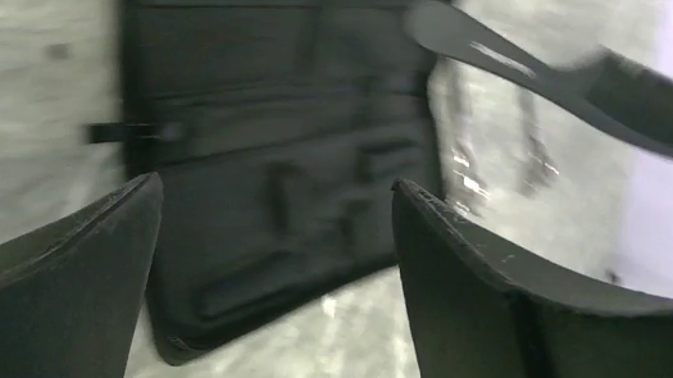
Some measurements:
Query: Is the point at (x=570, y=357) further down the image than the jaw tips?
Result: Yes.
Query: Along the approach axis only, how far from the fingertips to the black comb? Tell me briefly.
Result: Approximately 81 mm.
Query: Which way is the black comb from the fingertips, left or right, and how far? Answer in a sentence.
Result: My estimate is 159 mm right.
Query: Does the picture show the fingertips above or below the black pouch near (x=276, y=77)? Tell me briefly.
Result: The fingertips appear below the black pouch near (x=276, y=77) in the picture.
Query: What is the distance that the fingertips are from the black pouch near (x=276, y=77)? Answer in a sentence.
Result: I'd put it at 119 mm.
